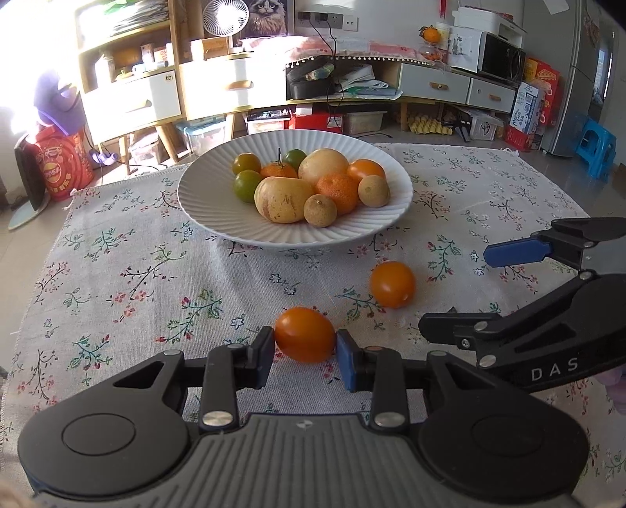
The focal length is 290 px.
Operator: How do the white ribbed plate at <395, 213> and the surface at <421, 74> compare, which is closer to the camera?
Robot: The white ribbed plate at <395, 213>
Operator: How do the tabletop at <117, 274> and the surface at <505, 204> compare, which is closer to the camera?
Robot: The tabletop at <117, 274>
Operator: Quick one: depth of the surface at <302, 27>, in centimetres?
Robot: Approximately 97.6 centimetres
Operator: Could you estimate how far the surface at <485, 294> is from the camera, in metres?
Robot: Approximately 0.196 metres
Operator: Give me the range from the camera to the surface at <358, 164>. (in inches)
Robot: Approximately 9.5 inches
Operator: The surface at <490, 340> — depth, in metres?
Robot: Approximately 0.105 metres
